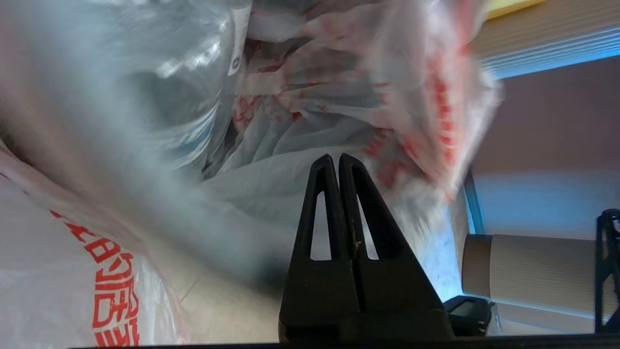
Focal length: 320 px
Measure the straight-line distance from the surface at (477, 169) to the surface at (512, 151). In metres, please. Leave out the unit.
0.14
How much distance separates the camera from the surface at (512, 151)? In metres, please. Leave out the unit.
1.15
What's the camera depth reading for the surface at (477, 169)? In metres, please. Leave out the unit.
1.26
